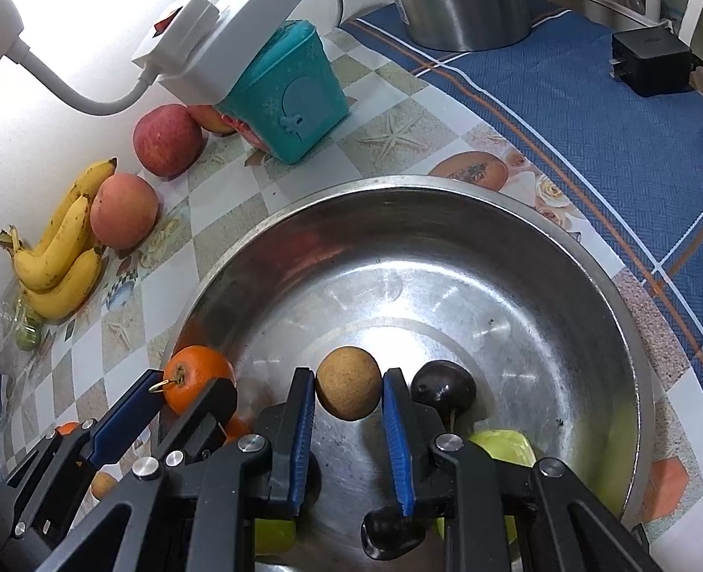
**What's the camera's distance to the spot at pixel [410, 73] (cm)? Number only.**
24.4

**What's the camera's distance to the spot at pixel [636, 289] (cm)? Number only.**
12.6

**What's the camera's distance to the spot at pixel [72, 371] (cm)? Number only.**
26.3

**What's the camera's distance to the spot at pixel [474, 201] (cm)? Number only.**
14.1

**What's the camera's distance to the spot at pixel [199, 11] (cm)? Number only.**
12.8

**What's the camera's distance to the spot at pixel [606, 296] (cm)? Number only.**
10.4

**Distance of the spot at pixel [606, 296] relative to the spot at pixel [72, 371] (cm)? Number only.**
42.4

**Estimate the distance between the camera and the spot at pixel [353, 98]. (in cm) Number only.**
25.3

